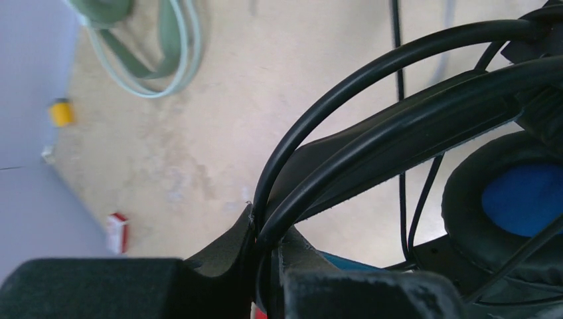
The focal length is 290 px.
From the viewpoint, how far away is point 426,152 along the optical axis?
100mm

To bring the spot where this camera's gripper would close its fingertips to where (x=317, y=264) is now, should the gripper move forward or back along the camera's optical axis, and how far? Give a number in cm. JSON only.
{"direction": "back", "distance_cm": 6.8}

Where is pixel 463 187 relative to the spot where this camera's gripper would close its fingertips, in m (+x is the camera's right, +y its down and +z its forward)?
(0.137, -0.007, 0.057)

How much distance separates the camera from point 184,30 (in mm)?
364

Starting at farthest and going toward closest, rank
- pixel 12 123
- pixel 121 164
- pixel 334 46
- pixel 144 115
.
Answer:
pixel 12 123
pixel 121 164
pixel 144 115
pixel 334 46

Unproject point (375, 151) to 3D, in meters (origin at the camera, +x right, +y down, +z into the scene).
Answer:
(0.029, -0.003, 0.092)

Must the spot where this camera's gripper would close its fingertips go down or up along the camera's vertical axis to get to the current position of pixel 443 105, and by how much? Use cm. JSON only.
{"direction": "up", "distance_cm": 4.2}

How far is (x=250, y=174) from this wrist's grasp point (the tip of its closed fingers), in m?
0.257

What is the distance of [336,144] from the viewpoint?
4.57 inches

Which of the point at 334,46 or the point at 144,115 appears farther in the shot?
the point at 144,115

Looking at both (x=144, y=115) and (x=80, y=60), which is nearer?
(x=144, y=115)

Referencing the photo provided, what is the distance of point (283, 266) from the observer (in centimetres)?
7.8

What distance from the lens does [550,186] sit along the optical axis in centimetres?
18.1

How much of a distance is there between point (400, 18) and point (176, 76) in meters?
0.293

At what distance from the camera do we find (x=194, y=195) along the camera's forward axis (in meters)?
0.461

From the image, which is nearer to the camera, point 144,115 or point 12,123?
point 144,115

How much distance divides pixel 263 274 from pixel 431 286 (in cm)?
8.3

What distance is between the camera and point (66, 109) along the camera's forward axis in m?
0.574

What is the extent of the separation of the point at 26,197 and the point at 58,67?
11.48 inches

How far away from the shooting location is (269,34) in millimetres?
351

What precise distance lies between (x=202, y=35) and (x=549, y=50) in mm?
389

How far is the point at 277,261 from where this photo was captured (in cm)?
8.6

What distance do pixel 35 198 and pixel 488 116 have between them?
2.686 ft

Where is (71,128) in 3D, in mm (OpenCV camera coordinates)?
(-454, -71, 597)

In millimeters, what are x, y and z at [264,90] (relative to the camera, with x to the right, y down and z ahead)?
(-27, -93, 368)

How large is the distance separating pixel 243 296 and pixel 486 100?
0.332 feet

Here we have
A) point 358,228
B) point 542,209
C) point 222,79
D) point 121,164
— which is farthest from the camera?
point 121,164
